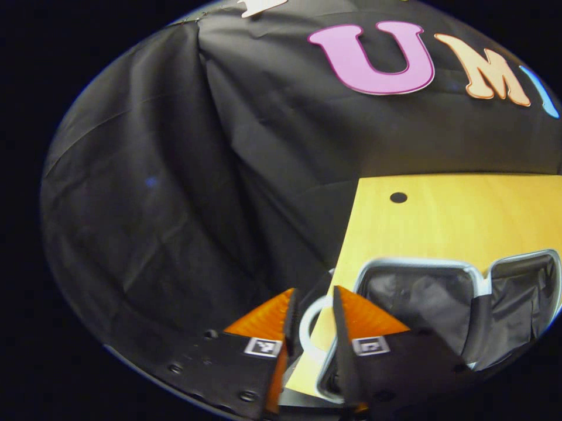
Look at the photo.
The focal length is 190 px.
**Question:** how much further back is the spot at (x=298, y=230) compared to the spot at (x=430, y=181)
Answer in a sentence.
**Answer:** From the camera, the spot at (x=298, y=230) is more distant than the spot at (x=430, y=181) by 40.5cm.

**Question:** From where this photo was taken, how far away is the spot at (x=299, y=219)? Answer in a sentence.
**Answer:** Along the camera's viewing axis, the spot at (x=299, y=219) is 86.4cm out.

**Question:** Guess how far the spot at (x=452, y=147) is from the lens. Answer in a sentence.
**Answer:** The spot at (x=452, y=147) has a depth from the camera of 37.7cm.

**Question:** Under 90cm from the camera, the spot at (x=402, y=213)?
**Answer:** yes

